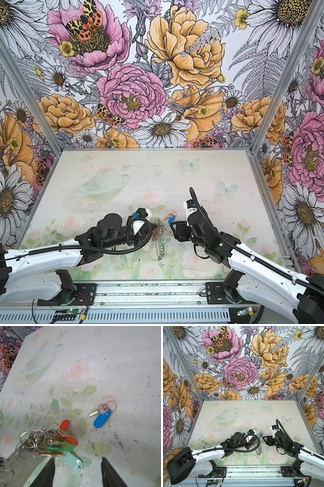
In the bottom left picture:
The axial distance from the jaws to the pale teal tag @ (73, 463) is 7.0 centimeters.
